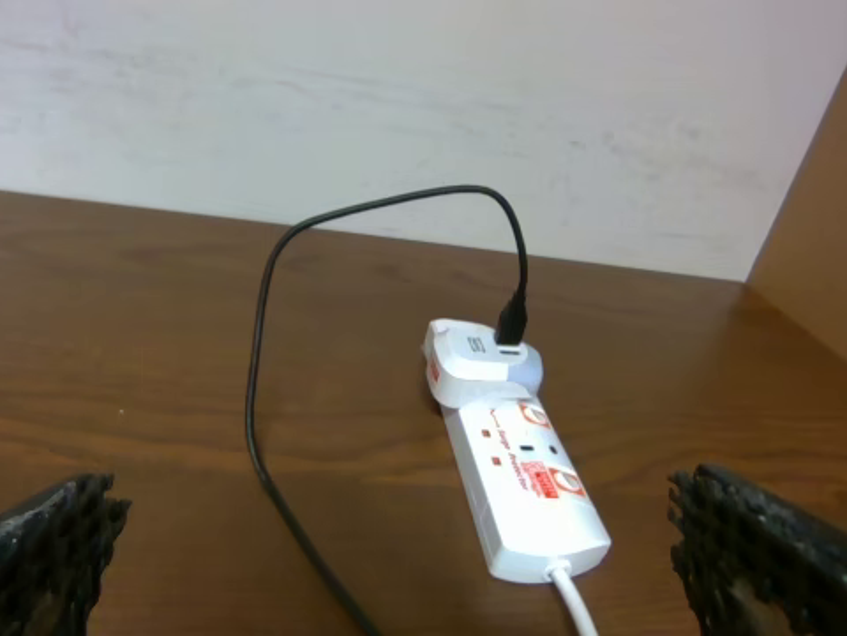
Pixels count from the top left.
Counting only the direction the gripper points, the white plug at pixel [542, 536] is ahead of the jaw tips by 0.130 metres.
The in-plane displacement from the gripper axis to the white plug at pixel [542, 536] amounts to 0.074 metres to the right and 0.135 metres down.
